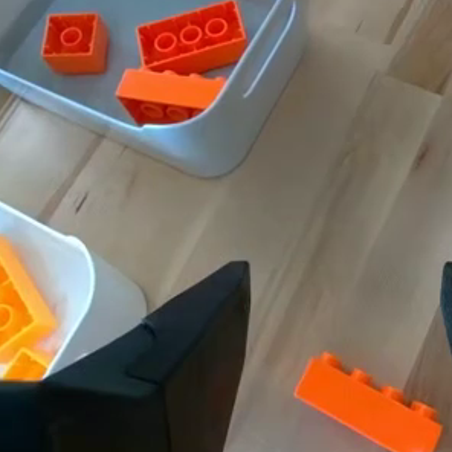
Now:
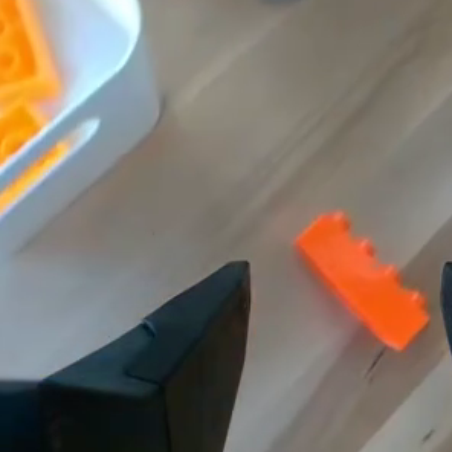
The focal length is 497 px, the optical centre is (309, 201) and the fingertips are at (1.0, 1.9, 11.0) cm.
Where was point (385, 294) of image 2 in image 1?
[393, 416]
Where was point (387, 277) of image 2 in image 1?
[389, 400]
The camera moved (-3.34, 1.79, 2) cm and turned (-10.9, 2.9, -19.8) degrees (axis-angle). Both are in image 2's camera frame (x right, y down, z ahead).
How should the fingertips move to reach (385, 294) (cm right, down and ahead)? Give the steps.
Match in image 1: (393, 416)
Lens distortion: small
Without the rotation = (393, 416) rotated by (10.9, -2.9, 19.8) degrees = (306, 322)
Shift in x = 306 - 385 = -79 px
Pixels from centre = 306 - 309 = -3 px
Depth = (focal length * move right - pixels from centre * move ahead) / shift = (497 * (-3.34) - (-3) * 2) / (-79) = (-1659.98 - (-6)) / (-79) = -1653.98 / (-79) = 20.9 cm
Right of the camera = (x - centre x) * depth / focal length = (385 - 309) * 20.9 / 497 = 3.2 cm
Down from the camera = (y - centre y) * depth / focal length = (294 - 201) * 20.9 / 497 = 3.9 cm
From the fingertips = (right, down, depth) - fingertips = (3.2, 3.9, 20.9) - (1.0, 1.9, 11.0) = (2.2, 2.0, 9.9) cm
Between the fingers? no
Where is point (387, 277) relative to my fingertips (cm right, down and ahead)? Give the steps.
Match in image 1: (389, 400)
Lens distortion: small
Without the rotation = (389, 400) rotated by (10.9, -2.9, 19.8) degrees = (308, 308)
Shift in x = 308 - 387 = -79 px
Pixels from centre = 308 - 309 = -1 px
Depth = (focal length * move right - pixels from centre * move ahead) / shift = (497 * (-3.34) - (-1) * 2) / (-79) = (-1659.98 - (-2)) / (-79) = -1657.98 / (-79) = 21.0 cm
Right of the camera = (x - centre x) * depth / focal length = (387 - 309) * 21.0 / 497 = 3.3 cm
Down from the camera = (y - centre y) * depth / focal length = (277 - 201) * 21.0 / 497 = 3.2 cm
From the fingertips = (right, down, depth) - fingertips = (3.3, 3.2, 21.0) - (1.0, 1.9, 11.0) = (2.3, 1.3, 10.0) cm
Between the fingers? no
